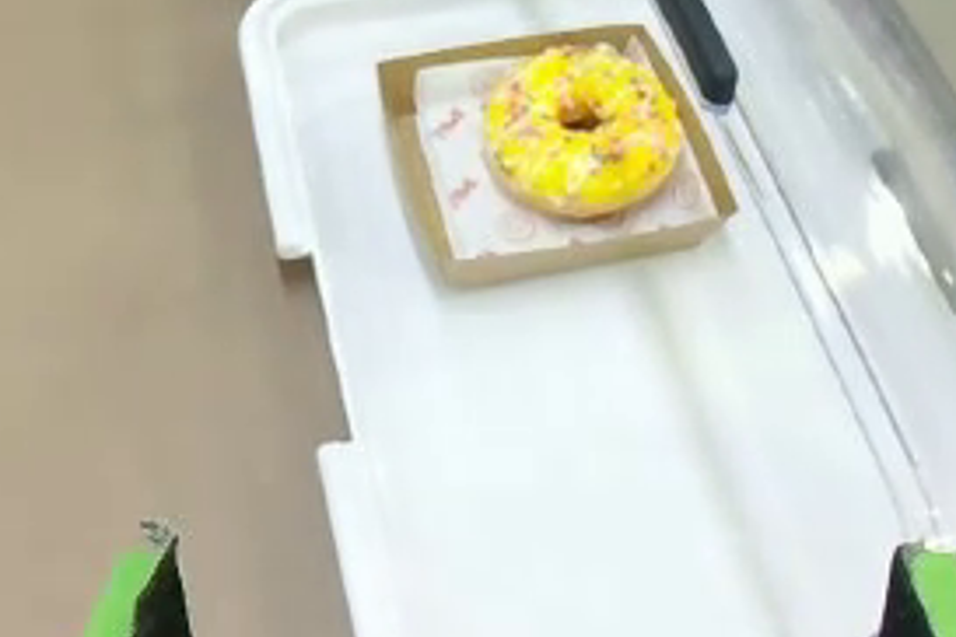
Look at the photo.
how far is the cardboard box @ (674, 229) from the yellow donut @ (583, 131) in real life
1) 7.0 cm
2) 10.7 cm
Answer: 1) 7.0 cm
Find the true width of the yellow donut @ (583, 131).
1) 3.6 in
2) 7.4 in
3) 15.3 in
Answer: 1) 3.6 in
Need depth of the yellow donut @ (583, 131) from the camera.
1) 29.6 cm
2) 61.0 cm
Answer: 2) 61.0 cm
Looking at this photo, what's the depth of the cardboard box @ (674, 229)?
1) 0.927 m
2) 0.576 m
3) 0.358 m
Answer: 2) 0.576 m
